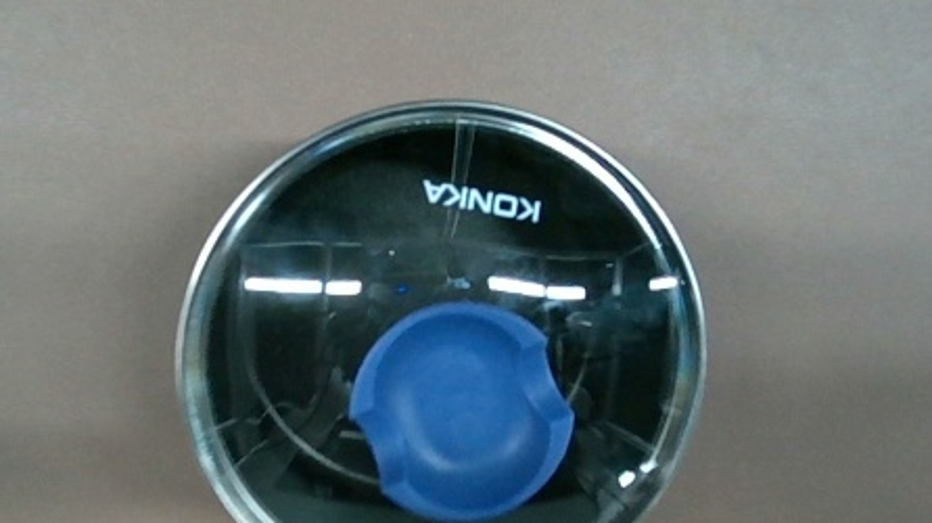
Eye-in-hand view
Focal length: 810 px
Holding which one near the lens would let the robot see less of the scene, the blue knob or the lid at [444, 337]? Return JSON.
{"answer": "the lid"}
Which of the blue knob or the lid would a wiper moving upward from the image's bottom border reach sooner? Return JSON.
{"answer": "the blue knob"}
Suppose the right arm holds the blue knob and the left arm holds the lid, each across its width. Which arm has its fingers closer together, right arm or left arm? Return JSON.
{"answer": "right arm"}
